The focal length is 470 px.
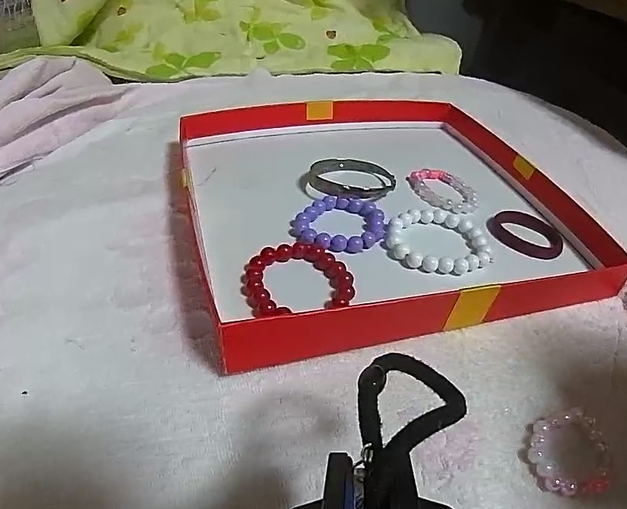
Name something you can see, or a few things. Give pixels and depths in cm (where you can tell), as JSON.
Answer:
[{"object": "red bead bracelet", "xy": [300, 288]}, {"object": "red tray", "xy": [422, 322], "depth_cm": 22.3}, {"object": "black cord bracelet", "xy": [408, 402]}]

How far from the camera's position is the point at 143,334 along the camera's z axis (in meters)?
0.233

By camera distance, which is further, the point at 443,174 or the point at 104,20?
the point at 104,20

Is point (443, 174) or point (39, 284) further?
point (443, 174)

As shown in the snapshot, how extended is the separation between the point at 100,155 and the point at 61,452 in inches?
12.57

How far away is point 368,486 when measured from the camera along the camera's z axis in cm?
10.2

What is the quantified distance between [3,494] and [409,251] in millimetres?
250

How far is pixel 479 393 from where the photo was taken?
204mm

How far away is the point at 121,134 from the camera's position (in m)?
0.458

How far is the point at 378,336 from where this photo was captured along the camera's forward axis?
221 millimetres

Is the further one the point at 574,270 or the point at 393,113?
the point at 393,113

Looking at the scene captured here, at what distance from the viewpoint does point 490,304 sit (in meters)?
0.229

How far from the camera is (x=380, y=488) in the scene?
0.098 meters

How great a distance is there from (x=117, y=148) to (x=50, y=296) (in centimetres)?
21.8

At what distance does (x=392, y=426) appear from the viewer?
7.41 inches

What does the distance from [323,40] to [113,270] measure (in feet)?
1.963

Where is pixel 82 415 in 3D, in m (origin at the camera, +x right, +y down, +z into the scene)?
(-0.110, 0.070, 0.191)

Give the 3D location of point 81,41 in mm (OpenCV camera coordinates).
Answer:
(-439, -421, 746)
